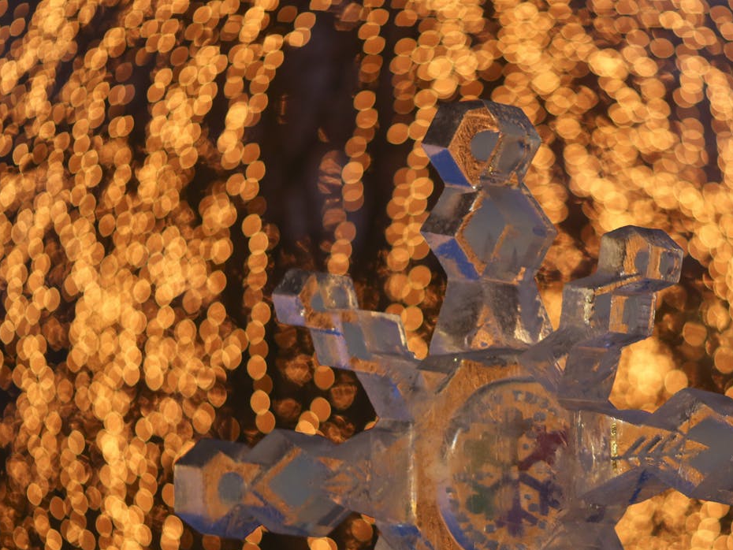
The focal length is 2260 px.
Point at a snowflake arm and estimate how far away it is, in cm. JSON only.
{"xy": [487, 232], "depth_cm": 309.8}
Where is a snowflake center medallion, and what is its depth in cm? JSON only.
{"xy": [504, 470], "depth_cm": 307.3}
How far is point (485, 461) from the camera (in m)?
3.058
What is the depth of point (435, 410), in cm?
305.6
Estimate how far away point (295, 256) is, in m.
3.986
